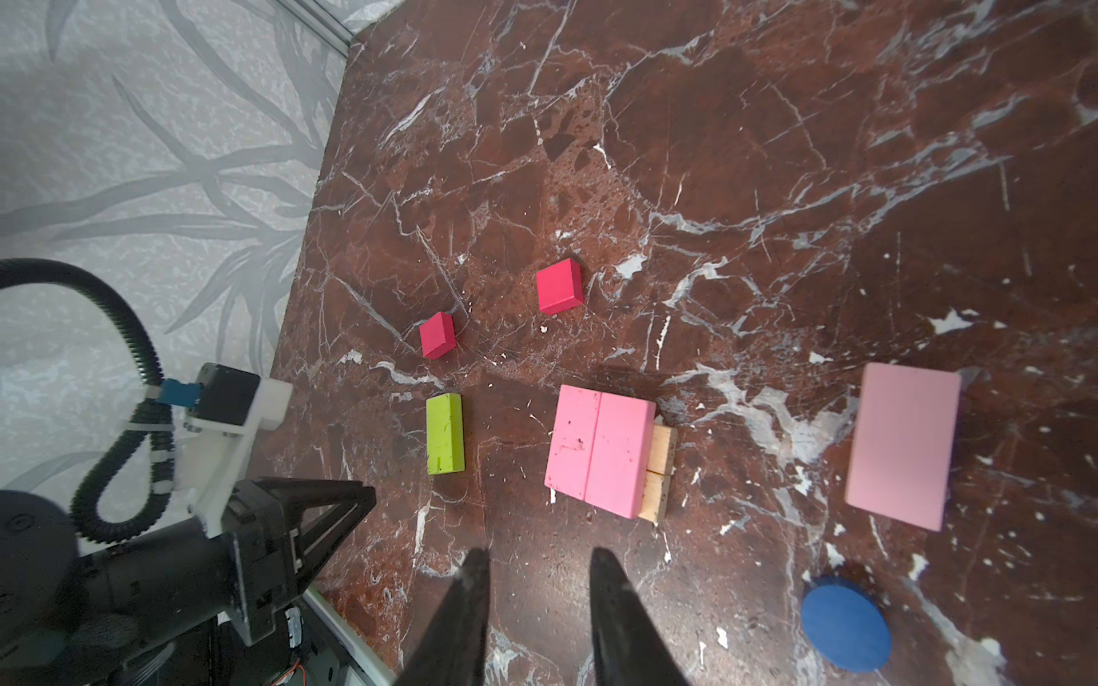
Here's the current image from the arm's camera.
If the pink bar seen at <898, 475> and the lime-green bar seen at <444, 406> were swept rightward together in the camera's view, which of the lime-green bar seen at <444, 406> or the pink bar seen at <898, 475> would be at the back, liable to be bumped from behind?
the lime-green bar
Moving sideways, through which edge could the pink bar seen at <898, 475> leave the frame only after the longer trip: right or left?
left
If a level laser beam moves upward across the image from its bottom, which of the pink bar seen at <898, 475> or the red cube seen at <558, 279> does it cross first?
the pink bar
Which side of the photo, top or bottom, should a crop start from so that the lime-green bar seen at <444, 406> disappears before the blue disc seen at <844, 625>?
top
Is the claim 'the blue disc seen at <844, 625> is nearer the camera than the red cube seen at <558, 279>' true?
yes
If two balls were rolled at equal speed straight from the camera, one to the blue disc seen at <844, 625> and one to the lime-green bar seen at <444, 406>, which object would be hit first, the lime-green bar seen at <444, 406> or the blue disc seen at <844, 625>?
the blue disc
